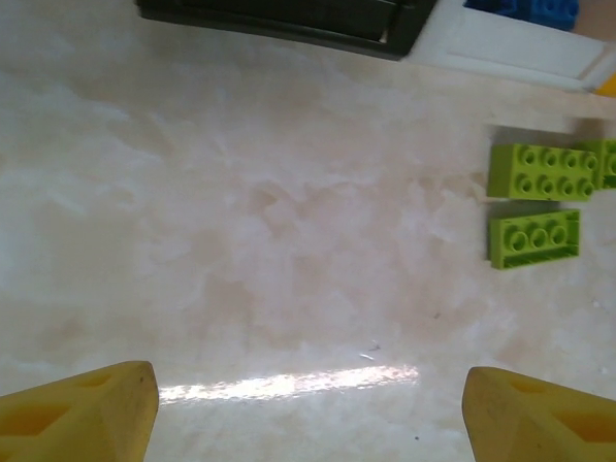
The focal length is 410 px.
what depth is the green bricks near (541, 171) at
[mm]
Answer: Approximately 238 millimeters.
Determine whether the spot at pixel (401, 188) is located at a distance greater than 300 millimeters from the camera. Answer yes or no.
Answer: No.
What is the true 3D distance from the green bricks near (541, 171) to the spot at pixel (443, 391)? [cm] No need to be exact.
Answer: Approximately 15 centimeters.
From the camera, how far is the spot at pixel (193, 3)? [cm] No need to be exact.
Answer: Approximately 16 centimeters.
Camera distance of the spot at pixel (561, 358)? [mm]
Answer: Approximately 288 millimeters.
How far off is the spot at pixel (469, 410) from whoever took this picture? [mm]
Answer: Approximately 91 millimeters.
